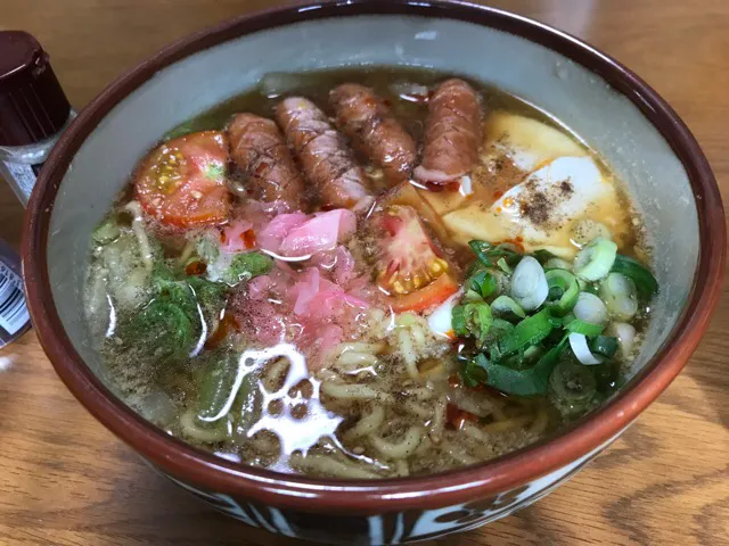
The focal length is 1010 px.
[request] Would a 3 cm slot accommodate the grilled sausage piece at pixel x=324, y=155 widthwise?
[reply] yes
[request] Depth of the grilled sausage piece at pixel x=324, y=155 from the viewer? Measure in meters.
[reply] about 0.289 m
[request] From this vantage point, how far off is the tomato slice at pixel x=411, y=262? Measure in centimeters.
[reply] about 26.7 cm
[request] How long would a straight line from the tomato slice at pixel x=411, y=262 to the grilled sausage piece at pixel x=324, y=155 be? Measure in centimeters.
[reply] about 4.5 cm
